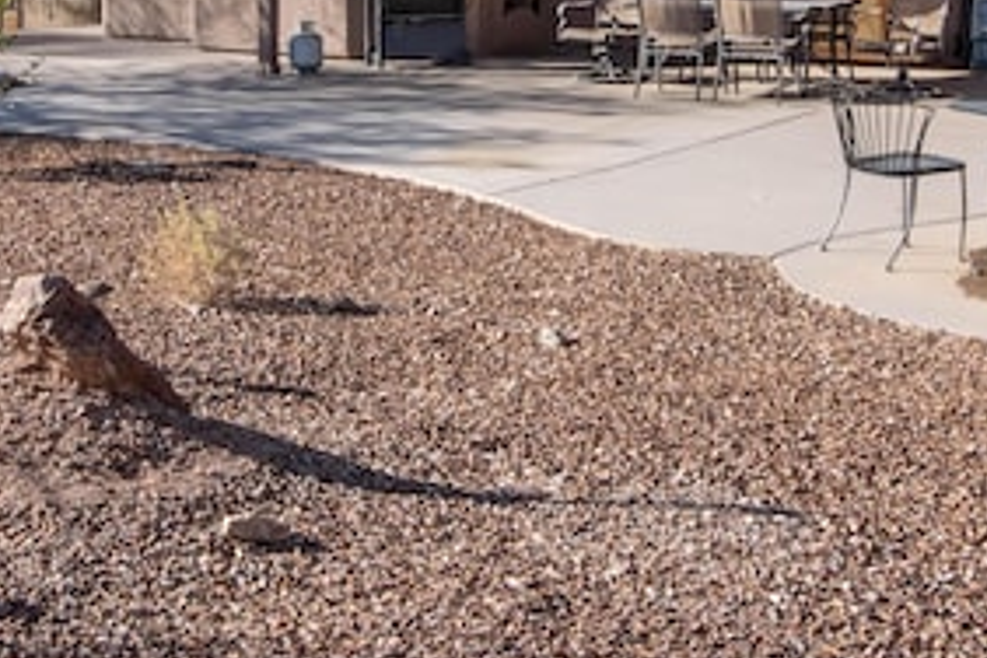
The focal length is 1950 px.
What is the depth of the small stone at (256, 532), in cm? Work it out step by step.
Endpoints: (216, 528), (296, 536)
True size ≈ 21.7 cm
Apparent size = √((296 - 216)² + (536 - 528)²) = 80 px
Distance = focal length · true size / apparent size = 1950 · 21.7 / 80 = 528.9 cm
